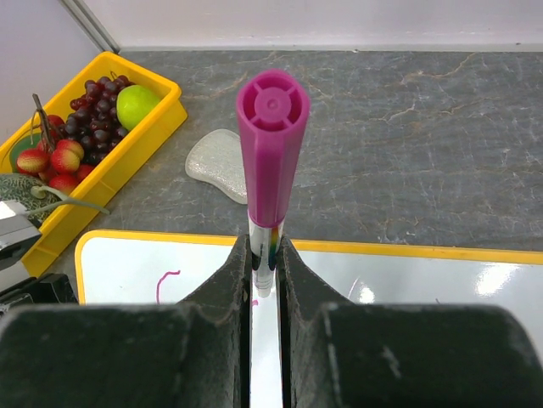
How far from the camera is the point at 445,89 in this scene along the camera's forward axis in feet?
1.448

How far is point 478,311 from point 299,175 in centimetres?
41.3

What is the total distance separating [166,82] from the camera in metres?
0.518

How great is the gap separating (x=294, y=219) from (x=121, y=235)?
0.217m

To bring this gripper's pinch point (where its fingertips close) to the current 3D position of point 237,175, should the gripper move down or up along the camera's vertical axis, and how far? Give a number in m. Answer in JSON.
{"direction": "up", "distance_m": 0.058}

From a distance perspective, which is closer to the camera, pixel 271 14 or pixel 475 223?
pixel 475 223

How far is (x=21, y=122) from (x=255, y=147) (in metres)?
0.770

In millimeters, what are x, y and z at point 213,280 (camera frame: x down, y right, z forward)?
(22, -17, 98)

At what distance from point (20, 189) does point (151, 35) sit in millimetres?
429

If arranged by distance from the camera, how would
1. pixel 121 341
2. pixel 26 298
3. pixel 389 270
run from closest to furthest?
pixel 121 341, pixel 389 270, pixel 26 298

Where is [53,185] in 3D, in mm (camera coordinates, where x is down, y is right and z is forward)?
(-27, -316, 480)

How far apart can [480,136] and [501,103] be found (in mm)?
57

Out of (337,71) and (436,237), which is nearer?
(436,237)

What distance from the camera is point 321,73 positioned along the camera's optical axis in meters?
0.520

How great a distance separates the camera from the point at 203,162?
1.585 ft

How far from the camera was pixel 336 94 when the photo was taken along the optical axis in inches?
19.34

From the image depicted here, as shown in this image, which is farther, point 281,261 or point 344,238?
point 344,238

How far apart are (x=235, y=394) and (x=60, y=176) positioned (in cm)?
52.4

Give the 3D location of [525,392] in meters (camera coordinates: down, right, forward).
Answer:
(0.017, 0.023, 0.030)

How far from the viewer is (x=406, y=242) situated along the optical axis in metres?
0.364

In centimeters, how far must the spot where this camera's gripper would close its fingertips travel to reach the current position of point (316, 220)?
26.5

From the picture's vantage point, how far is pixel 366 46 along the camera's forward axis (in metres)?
0.519

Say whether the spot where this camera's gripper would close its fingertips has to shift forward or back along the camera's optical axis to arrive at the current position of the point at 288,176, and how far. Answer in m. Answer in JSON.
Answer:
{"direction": "back", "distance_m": 0.075}

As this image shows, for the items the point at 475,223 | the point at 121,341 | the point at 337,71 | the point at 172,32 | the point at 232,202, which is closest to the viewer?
the point at 121,341

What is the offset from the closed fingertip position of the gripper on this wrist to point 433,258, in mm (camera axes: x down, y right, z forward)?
(11, 92, 31)

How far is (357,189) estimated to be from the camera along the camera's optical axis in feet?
1.348

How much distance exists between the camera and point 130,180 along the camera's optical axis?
1.744 feet
